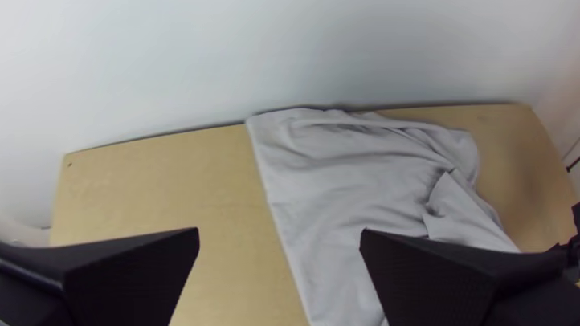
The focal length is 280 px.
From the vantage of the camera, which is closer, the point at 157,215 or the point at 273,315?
the point at 273,315

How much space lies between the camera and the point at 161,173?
401mm

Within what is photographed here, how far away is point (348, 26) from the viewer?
0.361 metres

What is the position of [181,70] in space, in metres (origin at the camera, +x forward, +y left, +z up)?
(0.353, 0.151, 0.131)

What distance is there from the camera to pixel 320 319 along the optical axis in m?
0.313

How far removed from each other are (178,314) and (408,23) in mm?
537

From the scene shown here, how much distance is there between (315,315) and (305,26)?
0.382 m

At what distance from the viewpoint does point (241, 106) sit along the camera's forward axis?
0.453 metres

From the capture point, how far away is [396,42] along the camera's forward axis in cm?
40.6

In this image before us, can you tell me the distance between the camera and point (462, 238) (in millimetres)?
383

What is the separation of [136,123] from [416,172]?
0.480m

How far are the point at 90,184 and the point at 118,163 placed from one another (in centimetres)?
6.4

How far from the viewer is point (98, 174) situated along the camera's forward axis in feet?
1.270

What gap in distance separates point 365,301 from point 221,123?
1.203 feet

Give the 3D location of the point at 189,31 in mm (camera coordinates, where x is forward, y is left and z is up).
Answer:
(305, 124, 166)

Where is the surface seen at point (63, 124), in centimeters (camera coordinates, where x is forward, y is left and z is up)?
(34.9, 37.8, 6.5)

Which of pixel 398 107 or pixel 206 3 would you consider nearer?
pixel 206 3

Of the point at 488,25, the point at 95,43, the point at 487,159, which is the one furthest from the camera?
the point at 487,159

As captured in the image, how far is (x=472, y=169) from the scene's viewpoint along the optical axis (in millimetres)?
460

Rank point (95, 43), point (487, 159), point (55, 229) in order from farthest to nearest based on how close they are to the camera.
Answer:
point (487, 159)
point (55, 229)
point (95, 43)

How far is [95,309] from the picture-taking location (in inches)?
1.65

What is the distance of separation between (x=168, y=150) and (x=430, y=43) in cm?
49.1

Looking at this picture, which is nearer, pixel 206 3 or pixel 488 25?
pixel 206 3
